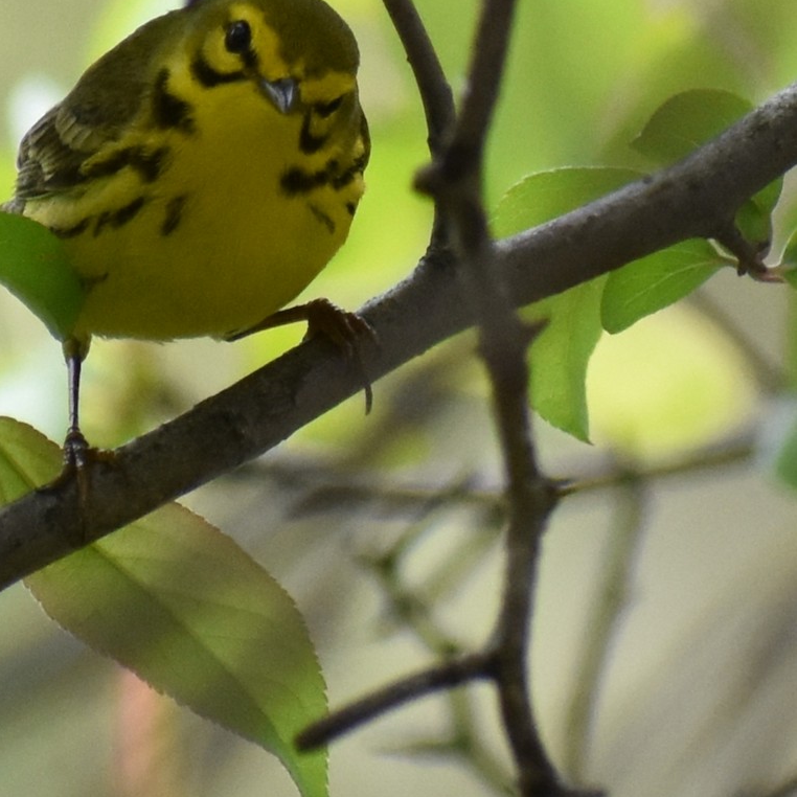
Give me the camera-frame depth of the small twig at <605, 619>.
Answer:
46.8 centimetres
